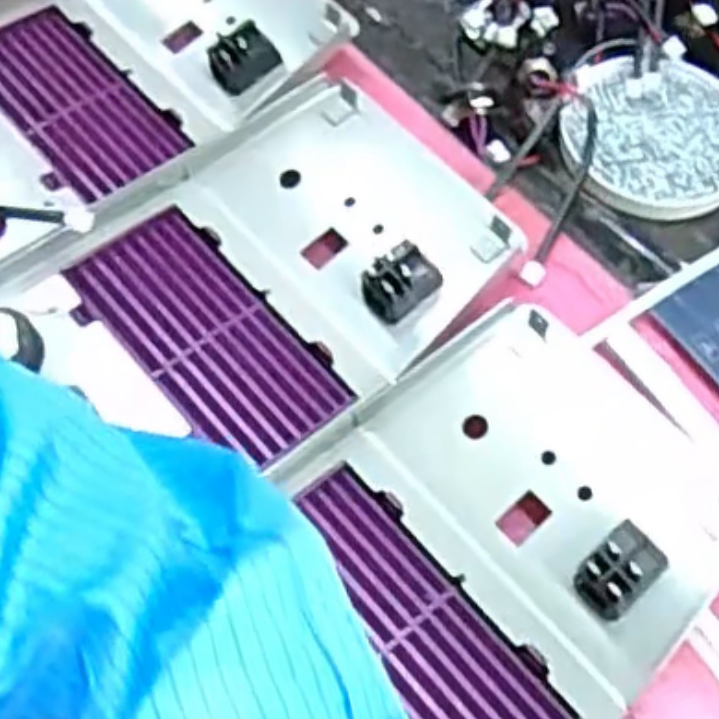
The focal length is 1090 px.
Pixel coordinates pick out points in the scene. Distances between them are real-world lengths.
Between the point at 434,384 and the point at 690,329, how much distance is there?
122mm

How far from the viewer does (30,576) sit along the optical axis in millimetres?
309

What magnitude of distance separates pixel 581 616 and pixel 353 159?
0.772 ft

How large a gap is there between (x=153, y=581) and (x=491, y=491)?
6.82 inches

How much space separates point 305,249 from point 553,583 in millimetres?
186

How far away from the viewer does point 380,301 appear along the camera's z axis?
47.6cm

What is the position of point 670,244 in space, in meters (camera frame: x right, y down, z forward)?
(0.154, -0.058, 0.526)

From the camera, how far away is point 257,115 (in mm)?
530

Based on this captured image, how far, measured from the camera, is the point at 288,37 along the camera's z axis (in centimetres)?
55.7

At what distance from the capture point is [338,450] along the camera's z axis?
1.481 ft

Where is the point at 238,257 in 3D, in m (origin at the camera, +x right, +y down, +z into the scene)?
(-0.055, -0.048, 0.504)

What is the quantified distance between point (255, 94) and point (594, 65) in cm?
18.4

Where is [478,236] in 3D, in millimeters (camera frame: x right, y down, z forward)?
(54, -56, 483)

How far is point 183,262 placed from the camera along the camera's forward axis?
50.7 centimetres

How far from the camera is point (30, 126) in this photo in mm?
542

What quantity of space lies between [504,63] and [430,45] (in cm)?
4.4

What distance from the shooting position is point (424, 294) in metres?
0.48

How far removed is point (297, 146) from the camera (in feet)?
1.72
